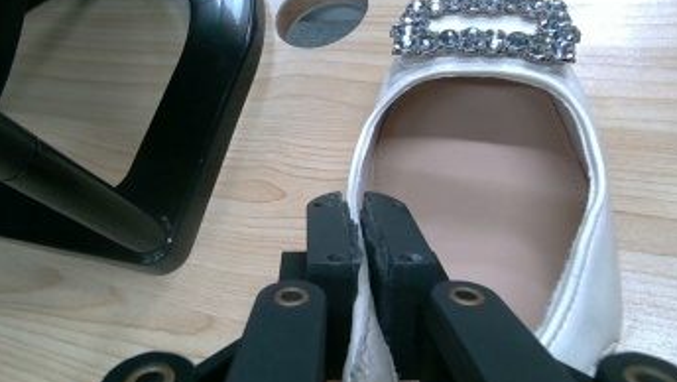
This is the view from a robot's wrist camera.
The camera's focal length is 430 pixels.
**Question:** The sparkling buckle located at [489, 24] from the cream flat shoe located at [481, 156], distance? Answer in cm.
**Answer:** 5.0 centimetres

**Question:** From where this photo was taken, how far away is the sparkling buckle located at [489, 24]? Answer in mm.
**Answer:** 133 millimetres

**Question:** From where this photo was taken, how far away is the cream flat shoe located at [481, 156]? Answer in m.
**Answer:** 0.165 metres

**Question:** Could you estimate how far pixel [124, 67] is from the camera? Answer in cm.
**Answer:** 24.4 centimetres

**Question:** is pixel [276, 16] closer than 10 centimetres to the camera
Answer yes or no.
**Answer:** No

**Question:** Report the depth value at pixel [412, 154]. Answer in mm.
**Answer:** 172 millimetres

